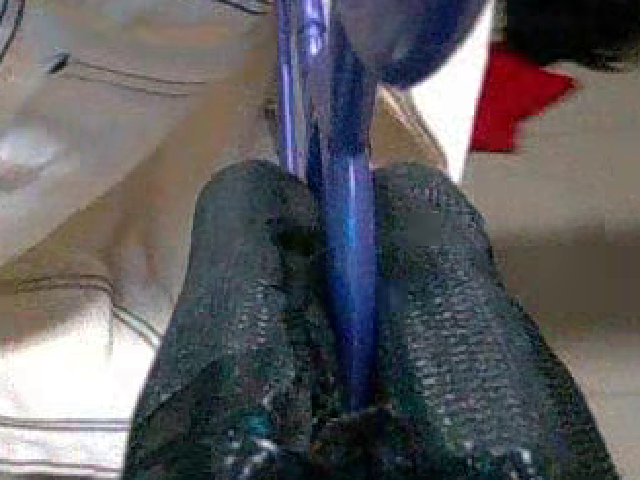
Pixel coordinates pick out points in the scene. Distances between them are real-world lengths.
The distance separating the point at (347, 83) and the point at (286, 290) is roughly 2.0 centimeters.
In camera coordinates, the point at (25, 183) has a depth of 22.0 centimeters.
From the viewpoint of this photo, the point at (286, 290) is 6.8 centimeters away.
